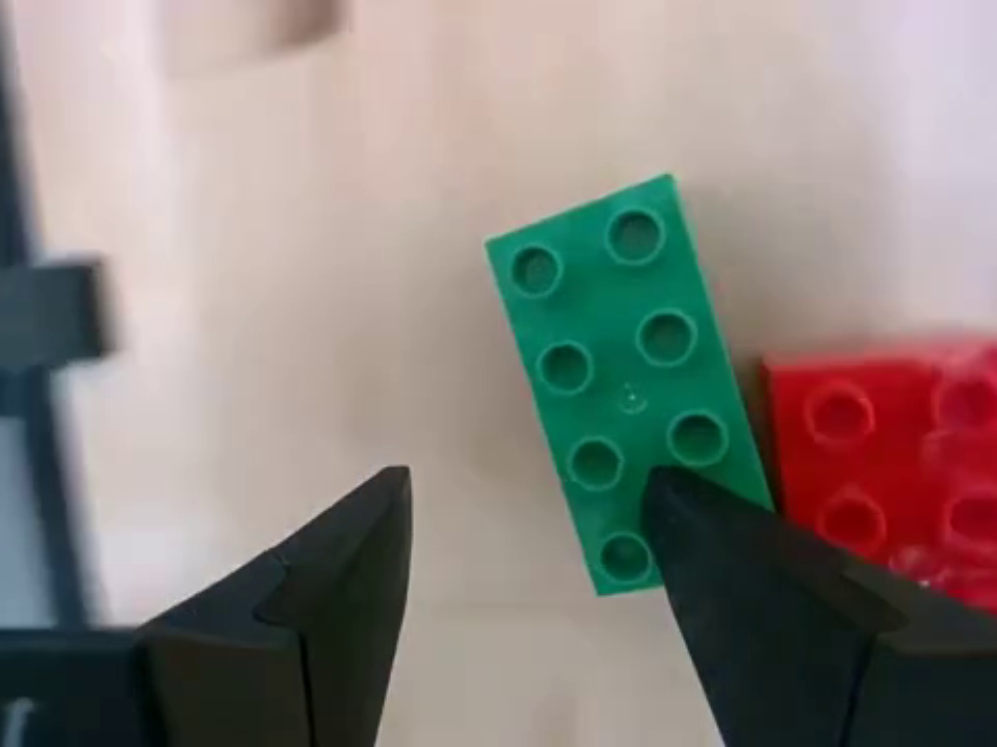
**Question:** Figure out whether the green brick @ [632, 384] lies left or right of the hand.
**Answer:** right

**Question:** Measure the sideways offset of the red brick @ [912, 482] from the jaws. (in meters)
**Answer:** right: 0.051 m

